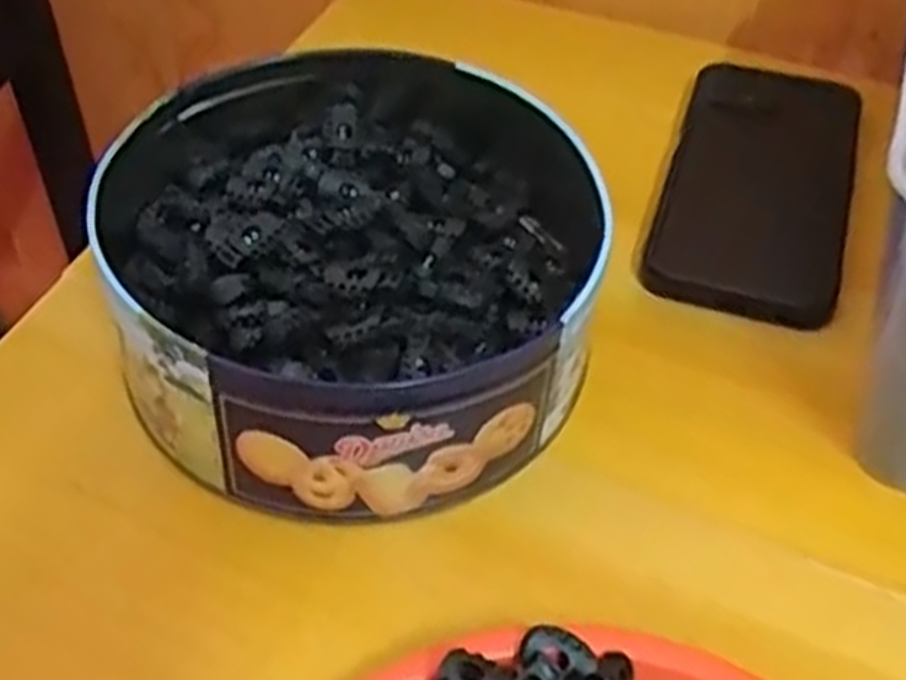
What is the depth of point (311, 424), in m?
0.404
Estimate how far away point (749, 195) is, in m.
0.488
